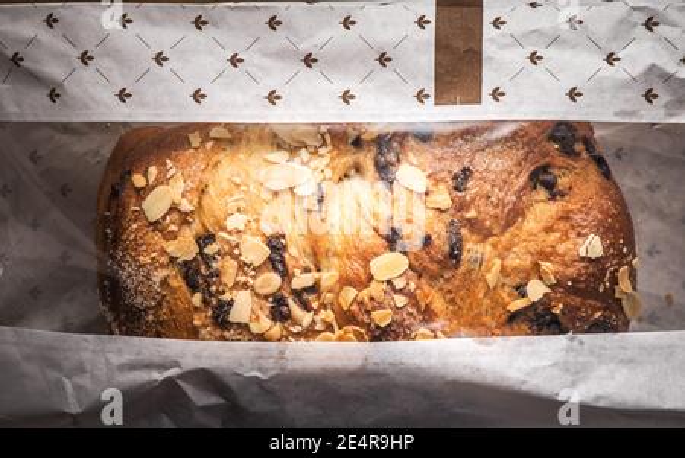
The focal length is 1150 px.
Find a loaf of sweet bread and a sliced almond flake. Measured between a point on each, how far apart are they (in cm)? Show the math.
Loaf of sweet bread: at (363, 232), depth ≈ 49.0 cm
Sliced almond flake: at (285, 175), depth ≈ 49.2 cm
Gap across the image ≈ 4.1 cm
Depth gap = 49.2 - 49.0 = 0.2 cm
Total distance = √(gap across the image² + depth gap²) = √(4.1² + 0.2²) = 4.1 cm
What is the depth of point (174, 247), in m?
0.490
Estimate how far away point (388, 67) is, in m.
0.499
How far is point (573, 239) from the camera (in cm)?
49.3
